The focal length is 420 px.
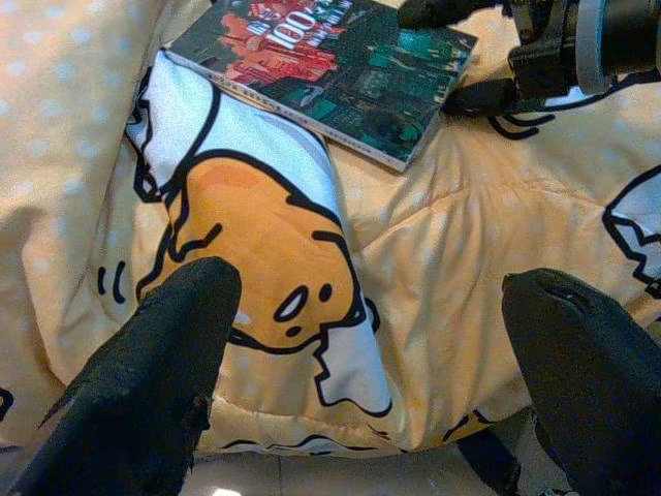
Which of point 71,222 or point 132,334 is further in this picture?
point 71,222

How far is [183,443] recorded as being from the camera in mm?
70

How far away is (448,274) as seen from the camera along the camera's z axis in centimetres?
30.4

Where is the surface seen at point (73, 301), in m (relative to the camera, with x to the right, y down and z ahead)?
(-0.146, 0.028, 0.235)

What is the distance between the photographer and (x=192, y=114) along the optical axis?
268 millimetres

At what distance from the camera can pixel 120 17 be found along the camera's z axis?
0.817 ft

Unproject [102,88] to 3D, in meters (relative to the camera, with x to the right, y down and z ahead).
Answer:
(-0.132, -0.093, 0.238)

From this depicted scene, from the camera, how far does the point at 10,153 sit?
21.3 cm

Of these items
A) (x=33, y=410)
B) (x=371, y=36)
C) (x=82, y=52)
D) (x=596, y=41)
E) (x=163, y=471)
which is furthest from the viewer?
(x=371, y=36)

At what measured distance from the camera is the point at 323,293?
0.857 feet

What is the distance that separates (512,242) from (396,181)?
9.9 cm

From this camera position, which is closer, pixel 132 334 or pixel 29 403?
pixel 132 334

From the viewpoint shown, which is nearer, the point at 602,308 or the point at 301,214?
the point at 602,308

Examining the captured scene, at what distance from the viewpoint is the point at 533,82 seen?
0.773 feet

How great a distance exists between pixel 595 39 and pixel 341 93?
0.155m

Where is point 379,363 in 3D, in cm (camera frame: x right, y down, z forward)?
(3.2, 7.8, 29.3)

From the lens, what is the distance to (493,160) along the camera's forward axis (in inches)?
12.18

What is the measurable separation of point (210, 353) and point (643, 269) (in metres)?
0.354

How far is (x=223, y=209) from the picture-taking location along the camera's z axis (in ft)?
0.829

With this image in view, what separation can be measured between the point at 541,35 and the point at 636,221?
0.575 ft

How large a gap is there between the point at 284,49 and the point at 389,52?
0.264 feet

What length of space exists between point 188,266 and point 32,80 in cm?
20.6

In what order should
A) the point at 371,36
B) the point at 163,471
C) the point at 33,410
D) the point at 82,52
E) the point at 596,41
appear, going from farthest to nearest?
1. the point at 371,36
2. the point at 33,410
3. the point at 82,52
4. the point at 596,41
5. the point at 163,471
